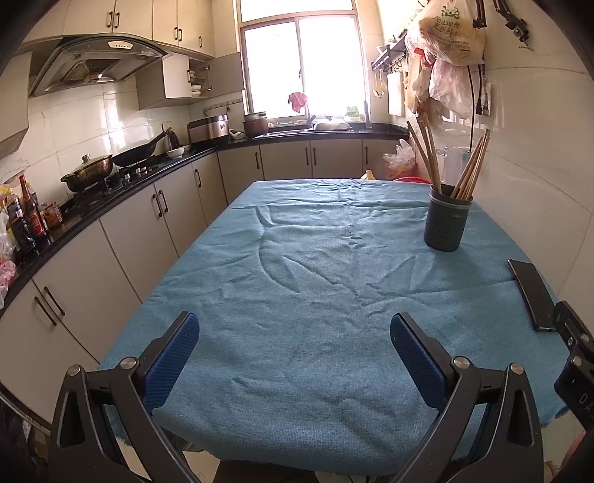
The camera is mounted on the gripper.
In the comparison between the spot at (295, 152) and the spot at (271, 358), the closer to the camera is the spot at (271, 358).
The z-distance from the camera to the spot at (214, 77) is 1.68 meters.
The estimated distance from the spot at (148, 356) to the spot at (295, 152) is 1.64 meters.
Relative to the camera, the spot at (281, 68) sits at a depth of 1.68 meters.
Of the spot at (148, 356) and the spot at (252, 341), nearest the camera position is the spot at (148, 356).
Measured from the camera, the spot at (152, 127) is 1.45 meters away.
